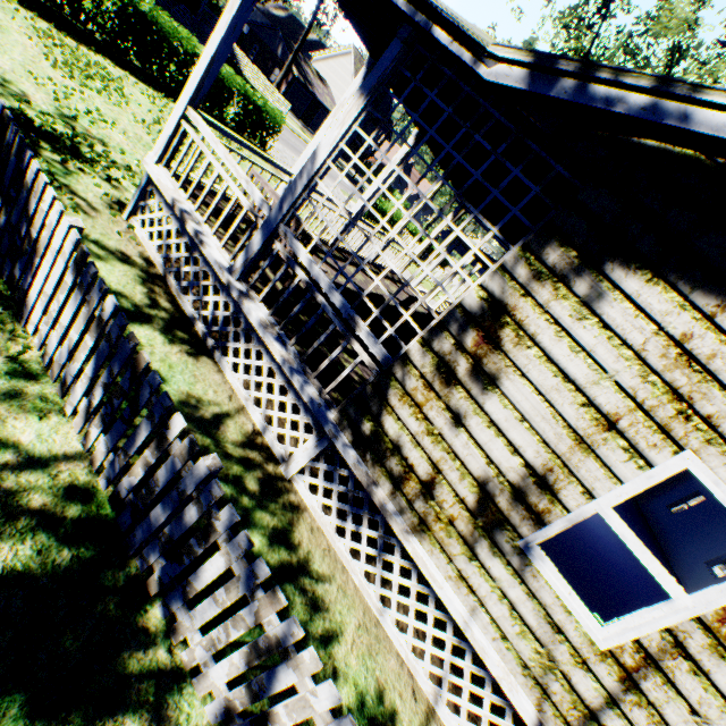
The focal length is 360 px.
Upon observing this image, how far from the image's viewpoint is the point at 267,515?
13.4ft

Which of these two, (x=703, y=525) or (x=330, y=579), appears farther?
(x=703, y=525)

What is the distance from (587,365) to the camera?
3084 millimetres

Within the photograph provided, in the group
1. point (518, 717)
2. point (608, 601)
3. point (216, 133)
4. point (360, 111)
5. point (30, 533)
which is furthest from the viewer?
point (216, 133)

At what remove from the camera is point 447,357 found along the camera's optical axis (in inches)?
143

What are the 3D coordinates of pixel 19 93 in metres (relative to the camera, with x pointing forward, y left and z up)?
(6.31, 5.96, 4.68)

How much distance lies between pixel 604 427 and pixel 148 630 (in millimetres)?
3932

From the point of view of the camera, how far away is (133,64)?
1205cm

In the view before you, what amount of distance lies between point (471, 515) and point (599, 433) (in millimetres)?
1403

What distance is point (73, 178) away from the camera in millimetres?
5750

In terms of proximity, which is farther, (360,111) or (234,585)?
(360,111)

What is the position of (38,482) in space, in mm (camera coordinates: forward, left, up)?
(2850, 2551, -939)

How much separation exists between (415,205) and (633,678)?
15.3ft

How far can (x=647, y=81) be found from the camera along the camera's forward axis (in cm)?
233

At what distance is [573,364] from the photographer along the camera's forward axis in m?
3.13

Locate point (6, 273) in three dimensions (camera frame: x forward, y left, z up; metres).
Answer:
(3.70, 3.64, 0.91)

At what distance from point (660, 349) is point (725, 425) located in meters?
0.69

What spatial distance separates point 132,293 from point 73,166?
2.97m

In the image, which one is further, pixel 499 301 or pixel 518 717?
pixel 518 717

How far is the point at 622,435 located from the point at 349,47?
6392 cm

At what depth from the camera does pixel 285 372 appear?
471 centimetres

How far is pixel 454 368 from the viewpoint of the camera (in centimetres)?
360

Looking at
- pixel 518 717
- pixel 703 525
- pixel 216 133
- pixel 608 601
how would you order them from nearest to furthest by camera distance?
pixel 518 717
pixel 608 601
pixel 216 133
pixel 703 525
